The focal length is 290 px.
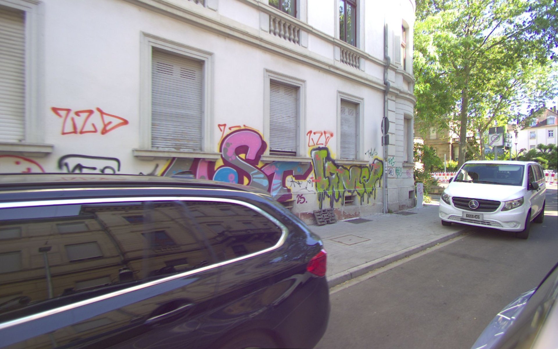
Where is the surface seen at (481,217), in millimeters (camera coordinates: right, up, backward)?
(4989, -1072, -6978)

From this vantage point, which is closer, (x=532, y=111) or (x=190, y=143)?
(x=190, y=143)

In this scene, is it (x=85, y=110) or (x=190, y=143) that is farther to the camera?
(x=190, y=143)

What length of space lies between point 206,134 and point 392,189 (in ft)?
24.3

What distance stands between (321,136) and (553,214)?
9189 millimetres

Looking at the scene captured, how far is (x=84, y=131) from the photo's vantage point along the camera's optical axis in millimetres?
4578

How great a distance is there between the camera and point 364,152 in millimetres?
9515

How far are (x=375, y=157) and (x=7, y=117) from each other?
9.38 m

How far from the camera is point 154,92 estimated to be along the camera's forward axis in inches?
212

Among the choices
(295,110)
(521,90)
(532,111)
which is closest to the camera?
(295,110)

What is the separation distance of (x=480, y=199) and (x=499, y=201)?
1.15ft

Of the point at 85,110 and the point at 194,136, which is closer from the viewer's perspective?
the point at 85,110

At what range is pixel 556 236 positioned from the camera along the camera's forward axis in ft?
22.7

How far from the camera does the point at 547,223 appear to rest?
8.51 meters

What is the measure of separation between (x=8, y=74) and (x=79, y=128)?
3.49 feet

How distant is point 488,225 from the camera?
22.7ft

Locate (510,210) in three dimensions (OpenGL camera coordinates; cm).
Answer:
(542, -87, -665)

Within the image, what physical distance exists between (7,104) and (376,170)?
9503mm

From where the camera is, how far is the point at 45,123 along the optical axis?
4.27m

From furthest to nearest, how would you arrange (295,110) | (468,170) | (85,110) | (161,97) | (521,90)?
(521,90), (468,170), (295,110), (161,97), (85,110)

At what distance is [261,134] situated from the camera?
6821 millimetres

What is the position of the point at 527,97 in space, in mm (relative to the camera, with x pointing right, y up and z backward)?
(32152, 9001, -36768)

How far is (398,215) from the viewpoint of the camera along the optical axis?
9.30 m
